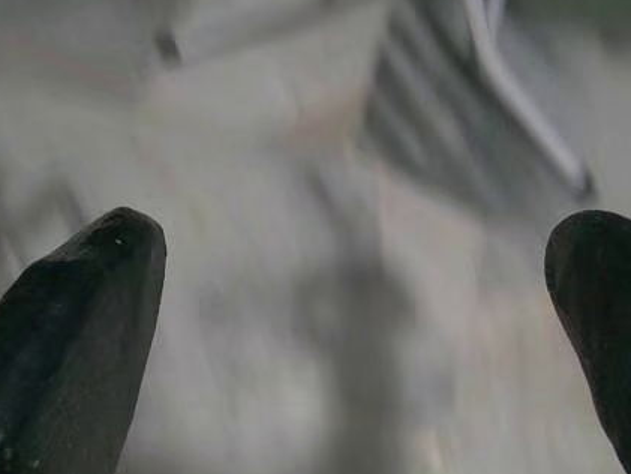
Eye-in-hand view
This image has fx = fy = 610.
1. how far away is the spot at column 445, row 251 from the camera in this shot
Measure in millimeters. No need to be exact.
775
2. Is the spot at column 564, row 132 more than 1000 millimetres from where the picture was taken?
No.
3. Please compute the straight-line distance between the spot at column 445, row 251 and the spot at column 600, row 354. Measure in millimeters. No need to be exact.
699
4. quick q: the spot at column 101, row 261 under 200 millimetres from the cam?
Yes.
